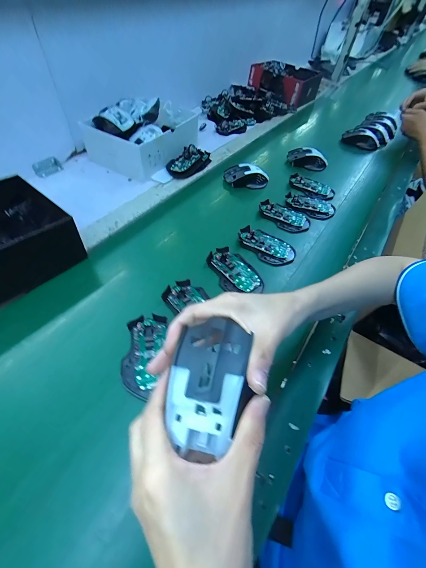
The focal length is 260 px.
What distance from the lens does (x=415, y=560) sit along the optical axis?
0.153 meters

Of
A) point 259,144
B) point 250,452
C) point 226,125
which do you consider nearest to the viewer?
point 250,452

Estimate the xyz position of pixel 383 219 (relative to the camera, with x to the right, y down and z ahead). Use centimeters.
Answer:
(40.1, -15.3, 60.1)

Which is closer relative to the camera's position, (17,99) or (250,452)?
(250,452)

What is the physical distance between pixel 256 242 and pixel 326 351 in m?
0.232

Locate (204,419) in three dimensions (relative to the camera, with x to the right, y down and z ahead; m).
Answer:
(-0.006, 0.092, 0.174)

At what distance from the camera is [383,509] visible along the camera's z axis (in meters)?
0.185

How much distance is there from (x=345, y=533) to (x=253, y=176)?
0.624 m

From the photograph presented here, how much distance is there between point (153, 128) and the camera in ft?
2.031

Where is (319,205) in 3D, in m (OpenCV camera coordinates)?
(0.251, -0.184, 0.599)

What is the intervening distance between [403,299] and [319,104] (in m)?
1.214

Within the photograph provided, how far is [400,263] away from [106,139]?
635 mm

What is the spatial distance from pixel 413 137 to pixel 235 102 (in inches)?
23.27

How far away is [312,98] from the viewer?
43.02 inches

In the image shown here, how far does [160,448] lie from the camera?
0.161 metres

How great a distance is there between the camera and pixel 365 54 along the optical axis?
1.553 m

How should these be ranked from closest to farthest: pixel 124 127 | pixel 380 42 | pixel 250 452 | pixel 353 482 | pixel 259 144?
1. pixel 250 452
2. pixel 353 482
3. pixel 124 127
4. pixel 259 144
5. pixel 380 42

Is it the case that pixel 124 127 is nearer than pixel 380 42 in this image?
Yes

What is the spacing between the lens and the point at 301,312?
242 mm

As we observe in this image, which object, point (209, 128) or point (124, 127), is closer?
point (124, 127)

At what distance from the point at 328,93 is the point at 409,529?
1.513 metres

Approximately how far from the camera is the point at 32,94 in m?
0.651

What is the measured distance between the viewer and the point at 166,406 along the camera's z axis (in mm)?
178
